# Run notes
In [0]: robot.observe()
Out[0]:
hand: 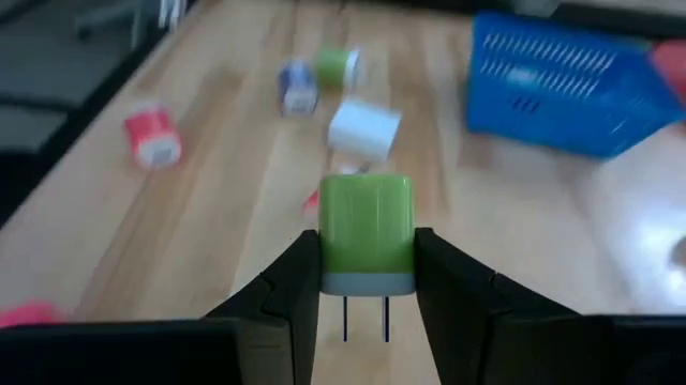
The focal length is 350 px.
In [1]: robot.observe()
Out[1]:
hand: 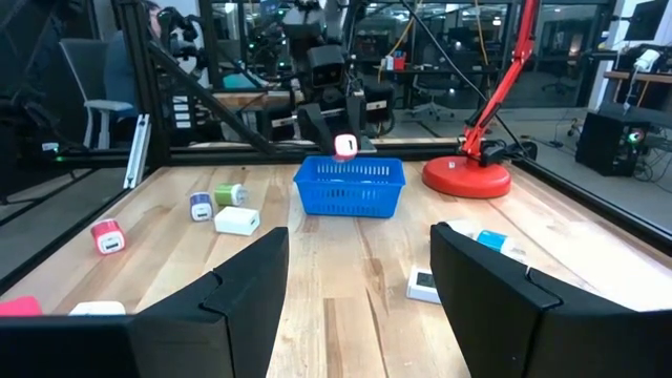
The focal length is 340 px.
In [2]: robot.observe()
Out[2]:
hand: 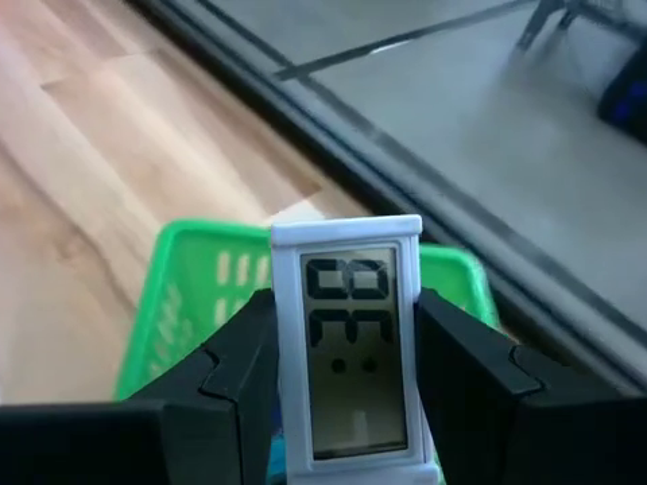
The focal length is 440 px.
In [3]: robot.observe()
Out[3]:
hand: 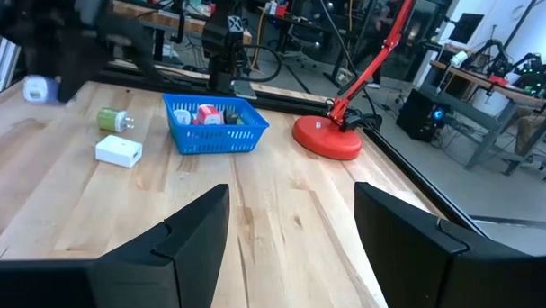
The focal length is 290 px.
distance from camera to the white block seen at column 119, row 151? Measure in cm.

37.9 cm

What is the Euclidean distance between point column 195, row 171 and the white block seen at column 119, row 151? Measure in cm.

10.3 cm

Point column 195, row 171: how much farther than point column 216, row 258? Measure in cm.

33.3 cm

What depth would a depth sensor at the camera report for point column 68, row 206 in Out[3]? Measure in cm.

31.0 cm

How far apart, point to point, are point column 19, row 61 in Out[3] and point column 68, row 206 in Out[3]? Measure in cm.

39.7 cm

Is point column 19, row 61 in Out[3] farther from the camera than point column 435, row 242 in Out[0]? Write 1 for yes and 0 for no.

1

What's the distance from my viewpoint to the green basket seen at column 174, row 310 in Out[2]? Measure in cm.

14.1 cm

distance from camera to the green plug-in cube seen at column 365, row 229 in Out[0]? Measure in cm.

10.1 cm

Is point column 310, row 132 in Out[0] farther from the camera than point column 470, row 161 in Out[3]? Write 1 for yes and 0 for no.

0

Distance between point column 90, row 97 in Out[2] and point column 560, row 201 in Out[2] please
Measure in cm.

168.9 cm

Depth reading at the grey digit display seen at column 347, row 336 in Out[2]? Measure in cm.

9.3 cm

